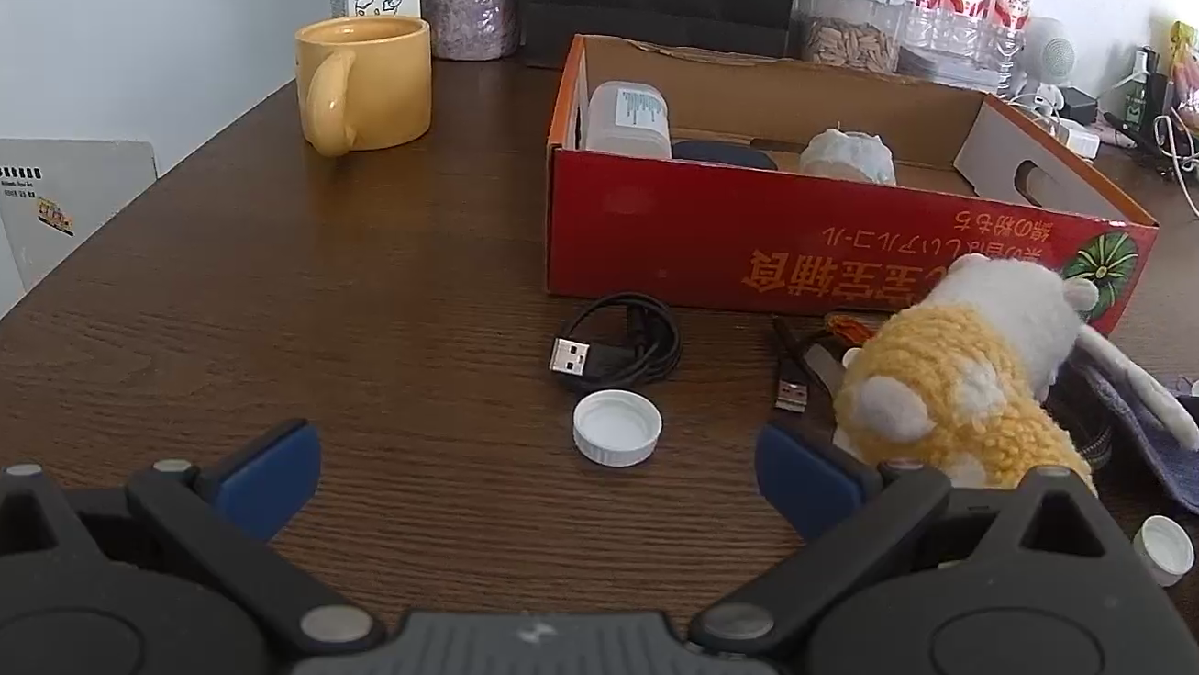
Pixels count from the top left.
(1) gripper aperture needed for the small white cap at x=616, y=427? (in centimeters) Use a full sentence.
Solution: The small white cap at x=616, y=427 is roughly 3.0 cm across.
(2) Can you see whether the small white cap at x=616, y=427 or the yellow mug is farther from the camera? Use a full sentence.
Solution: Of the small white cap at x=616, y=427 and the yellow mug, the one farther from the camera is the yellow mug.
